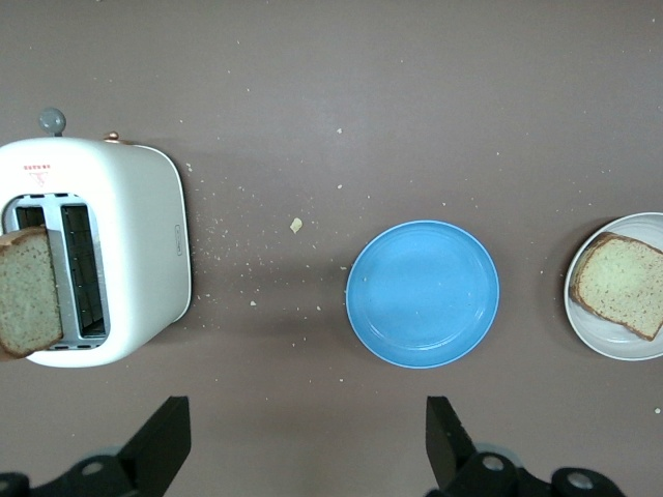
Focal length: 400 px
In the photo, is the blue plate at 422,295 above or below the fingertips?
above
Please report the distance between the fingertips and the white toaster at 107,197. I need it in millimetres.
302 mm
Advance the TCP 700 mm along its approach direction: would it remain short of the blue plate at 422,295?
no
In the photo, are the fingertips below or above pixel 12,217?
below
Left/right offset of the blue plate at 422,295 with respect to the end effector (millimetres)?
right by 126 mm
